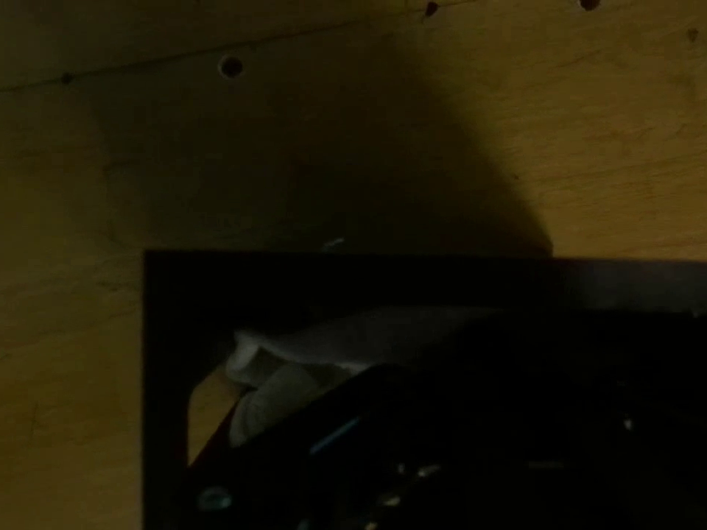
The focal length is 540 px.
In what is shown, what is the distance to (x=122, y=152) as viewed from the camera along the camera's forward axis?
23.6cm

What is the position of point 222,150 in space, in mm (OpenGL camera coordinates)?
(-57, 50, -237)

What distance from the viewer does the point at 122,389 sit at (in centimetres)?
24.0

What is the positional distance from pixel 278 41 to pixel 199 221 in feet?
0.280

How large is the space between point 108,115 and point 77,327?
0.092m

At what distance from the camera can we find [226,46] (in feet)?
0.771

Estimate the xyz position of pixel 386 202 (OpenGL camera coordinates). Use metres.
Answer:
(0.015, 0.028, -0.238)

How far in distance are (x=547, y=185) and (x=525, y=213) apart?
16 millimetres

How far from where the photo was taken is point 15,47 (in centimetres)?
23.5

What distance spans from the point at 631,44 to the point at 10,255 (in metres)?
0.286

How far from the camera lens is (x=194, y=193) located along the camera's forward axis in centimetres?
23.7

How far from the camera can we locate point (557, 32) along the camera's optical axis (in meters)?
0.235

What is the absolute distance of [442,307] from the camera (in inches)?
5.62

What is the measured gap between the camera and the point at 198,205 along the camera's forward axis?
238 millimetres
